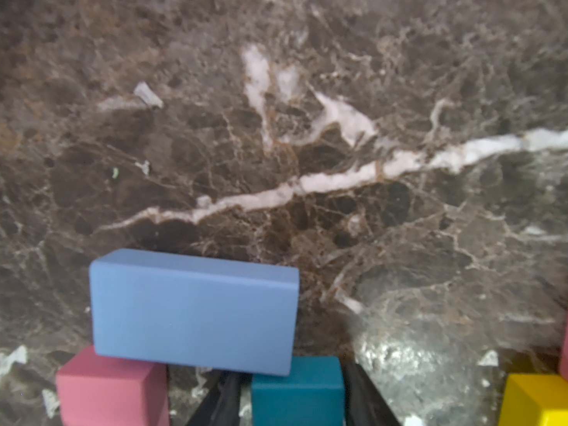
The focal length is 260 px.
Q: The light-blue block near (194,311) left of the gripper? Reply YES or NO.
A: YES
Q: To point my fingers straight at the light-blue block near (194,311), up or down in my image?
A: up
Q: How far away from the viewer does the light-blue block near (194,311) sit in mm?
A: 75
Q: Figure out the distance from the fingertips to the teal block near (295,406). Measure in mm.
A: 14
